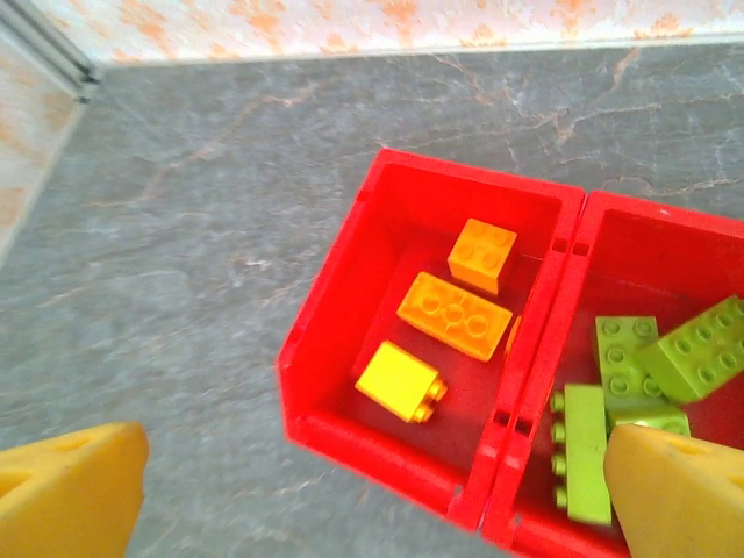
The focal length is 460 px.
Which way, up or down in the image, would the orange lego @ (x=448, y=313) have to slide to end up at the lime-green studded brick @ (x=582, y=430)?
Down.
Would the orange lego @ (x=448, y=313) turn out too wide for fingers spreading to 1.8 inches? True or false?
False.
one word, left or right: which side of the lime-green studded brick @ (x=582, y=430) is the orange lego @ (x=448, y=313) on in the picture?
Left.
